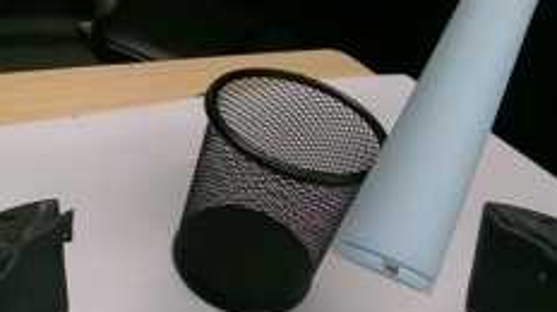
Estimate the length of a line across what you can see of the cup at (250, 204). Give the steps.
Real span ≈ 13.0 cm
Opposite edges: (202, 299), (314, 79)
Span in pixels = √((314 − 202)² + (299 − 79)²) = 247 px
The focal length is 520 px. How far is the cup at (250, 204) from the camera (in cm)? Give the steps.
Depth = focal length × real span / span in pixels = 520 × 13.0 / 247 = 27.4 cm
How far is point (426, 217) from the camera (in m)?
0.142
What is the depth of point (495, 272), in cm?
9.6
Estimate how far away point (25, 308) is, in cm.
8.4
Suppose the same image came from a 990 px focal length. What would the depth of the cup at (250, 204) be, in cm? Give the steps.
Depth = focal length × real span / span in pixels = 990 × 13.0 / 247 = 52.1 cm
